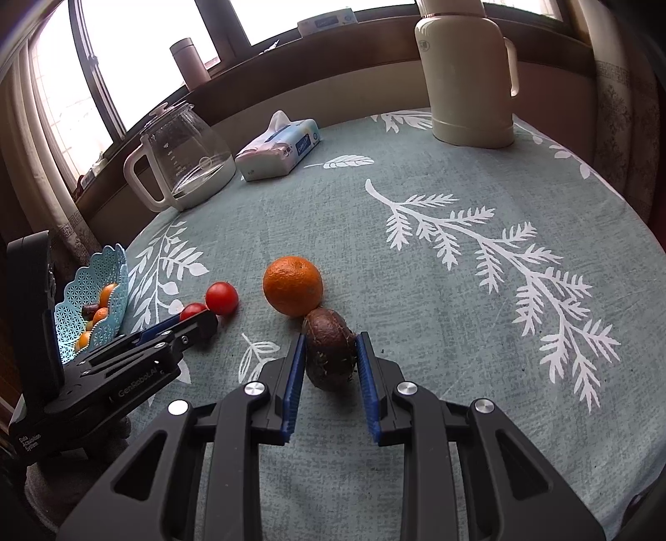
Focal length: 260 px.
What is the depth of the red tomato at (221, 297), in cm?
19.9
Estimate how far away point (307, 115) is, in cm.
50.6
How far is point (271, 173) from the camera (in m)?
0.358
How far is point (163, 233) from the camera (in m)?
0.369
